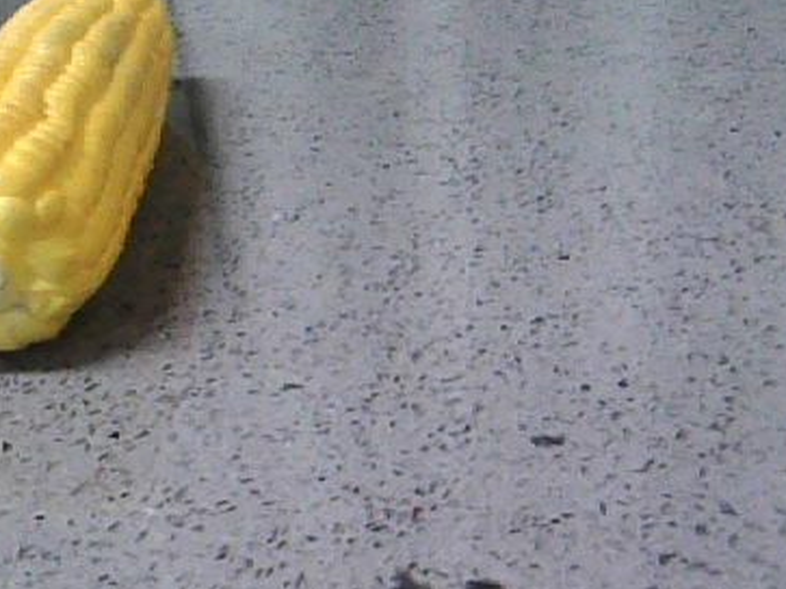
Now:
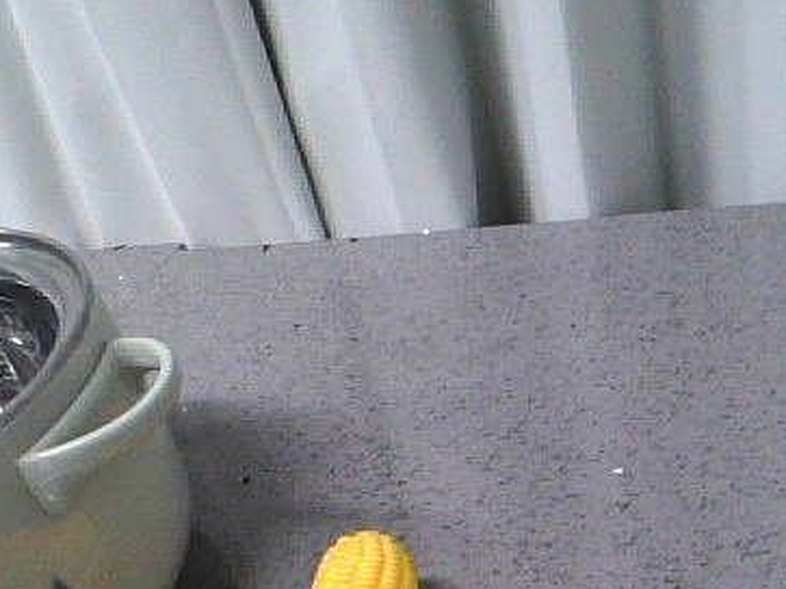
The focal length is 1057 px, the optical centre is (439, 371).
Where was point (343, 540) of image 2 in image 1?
out of view
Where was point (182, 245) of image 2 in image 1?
out of view
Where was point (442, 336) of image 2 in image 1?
out of view
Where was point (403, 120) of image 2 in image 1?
out of view
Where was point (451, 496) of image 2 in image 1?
[241, 23]
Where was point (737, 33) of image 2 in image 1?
out of view
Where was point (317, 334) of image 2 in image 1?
out of view
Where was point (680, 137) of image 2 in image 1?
out of view
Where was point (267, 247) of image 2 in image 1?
out of view
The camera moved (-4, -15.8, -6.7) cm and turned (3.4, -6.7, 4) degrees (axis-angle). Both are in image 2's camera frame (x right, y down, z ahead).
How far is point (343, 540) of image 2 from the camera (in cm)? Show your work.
Match in image 1: out of view, so can't triangulate
Estimated depth ≈ 40.6 cm
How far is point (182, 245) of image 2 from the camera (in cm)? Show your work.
Match in image 1: out of view, so can't triangulate
Estimated depth ≈ 76.5 cm
